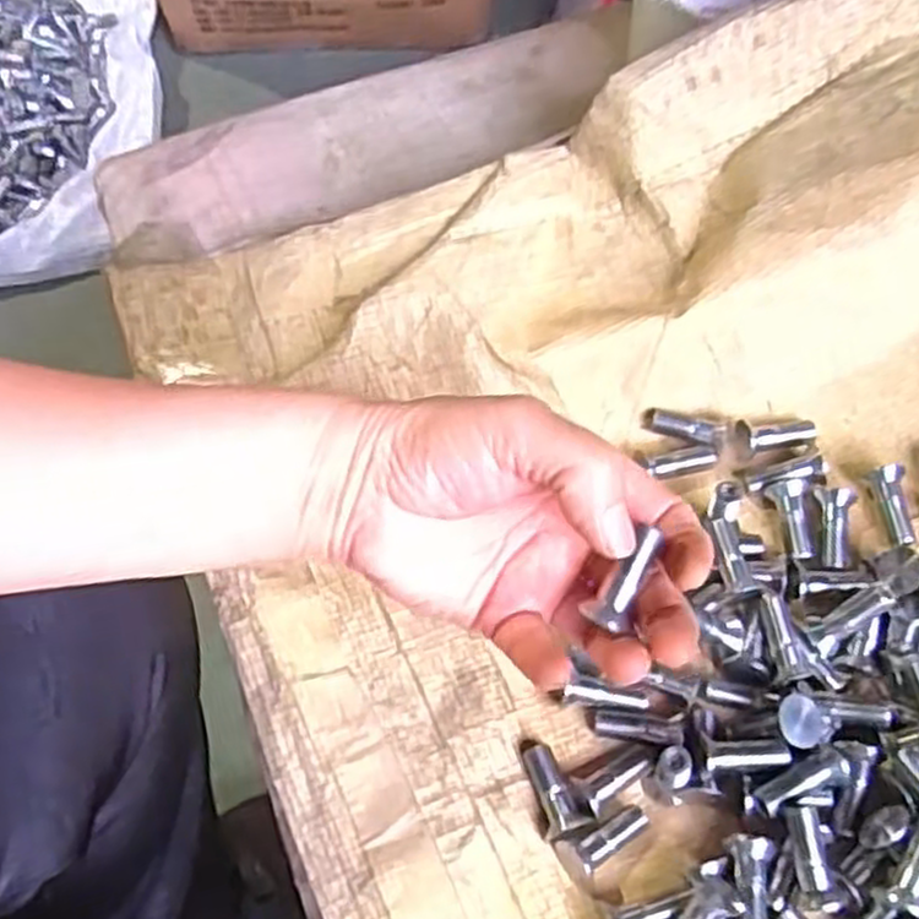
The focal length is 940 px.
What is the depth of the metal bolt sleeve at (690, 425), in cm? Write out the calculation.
Edges: (641, 420), (726, 435)
Physical span ≈ 4.0 cm
Span in pixels = √((726 − 641)² + (435 − 420)²) = 86 px
Distance = focal length × physical span / span in pixels = 940 × 4.0 / 86 = 43.7 cm
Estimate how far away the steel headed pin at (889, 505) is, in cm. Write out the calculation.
Edges: (884, 465), (899, 547)
Physical span ≈ 3.6 cm
Span in pixels = √((899 − 884)² + (547 − 465)²) = 83 px
Distance = focal length × physical span / span in pixels = 940 × 3.6 / 83 = 40.8 cm
